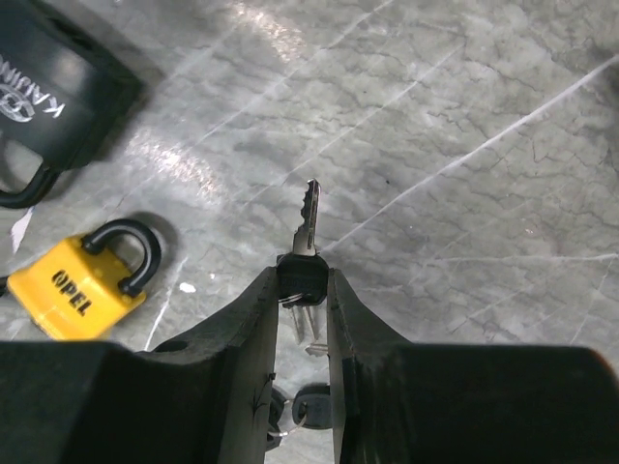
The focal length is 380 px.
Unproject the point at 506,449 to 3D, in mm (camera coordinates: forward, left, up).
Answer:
(29, -15, -17)

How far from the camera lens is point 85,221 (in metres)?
0.187

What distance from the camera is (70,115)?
0.148 metres

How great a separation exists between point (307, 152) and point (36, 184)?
0.397ft

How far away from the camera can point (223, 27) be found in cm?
16.1

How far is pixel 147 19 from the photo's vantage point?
0.161 metres

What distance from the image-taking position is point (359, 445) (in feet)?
0.215

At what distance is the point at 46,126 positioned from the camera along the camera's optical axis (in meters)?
0.149

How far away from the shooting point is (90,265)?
169 mm

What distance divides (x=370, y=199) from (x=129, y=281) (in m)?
0.120

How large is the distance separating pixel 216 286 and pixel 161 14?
126 mm

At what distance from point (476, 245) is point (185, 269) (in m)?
0.146

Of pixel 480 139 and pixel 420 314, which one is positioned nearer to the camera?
pixel 480 139

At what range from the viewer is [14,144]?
6.97 inches

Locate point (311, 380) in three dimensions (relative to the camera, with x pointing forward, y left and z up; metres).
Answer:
(0.210, 0.002, -0.083)

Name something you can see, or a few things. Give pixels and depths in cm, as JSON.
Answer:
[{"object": "yellow padlock", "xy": [73, 290], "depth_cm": 16.7}]

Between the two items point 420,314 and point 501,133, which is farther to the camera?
point 420,314
